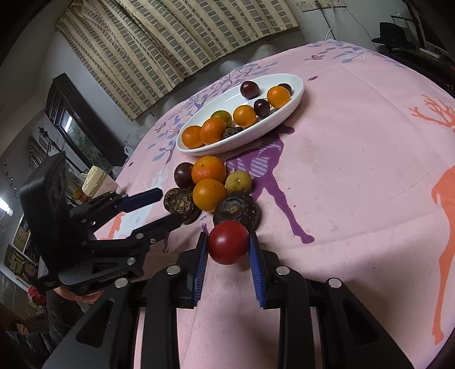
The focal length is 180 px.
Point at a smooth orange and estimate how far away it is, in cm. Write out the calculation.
Location: (207, 167)
Edge pixels: (191, 170), (225, 168)
Apparent size = sqrt((225 - 191)^2 + (170 - 168)^2) = 34 px
Physical size: about 4.2 cm
Depth = focal length * physical size / apparent size = 180 * 4.2 / 34 = 22.2 cm
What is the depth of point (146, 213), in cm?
28.3
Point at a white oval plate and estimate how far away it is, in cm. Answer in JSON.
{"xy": [231, 99], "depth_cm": 36.9}
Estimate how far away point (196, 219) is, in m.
0.203
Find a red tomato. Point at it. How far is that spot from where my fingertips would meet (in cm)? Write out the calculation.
Where the fingertips would meet: at (230, 241), depth: about 12.9 cm
Red tomato: at (228, 242), depth: about 11.1 cm
Ahead = object depth - fingertip depth = 11.1 - 12.9 = -1.8 cm
Right of the fingertips: about -0.1 cm
Down from the fingertips: about -0.4 cm
Straight-line distance = sqrt(ahead^2 + right^2 + down^2) = sqrt((-1.8)^2 + (-0.1)^2 + (-0.4)^2) = 1.8 cm
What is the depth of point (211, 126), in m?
0.239
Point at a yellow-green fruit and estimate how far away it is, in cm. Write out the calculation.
Location: (237, 181)
Edge pixels: (225, 181), (252, 182)
Apparent size = sqrt((252 - 225)^2 + (182 - 181)^2) = 27 px
Physical size: about 2.7 cm
Depth = focal length * physical size / apparent size = 180 * 2.7 / 27 = 18.0 cm
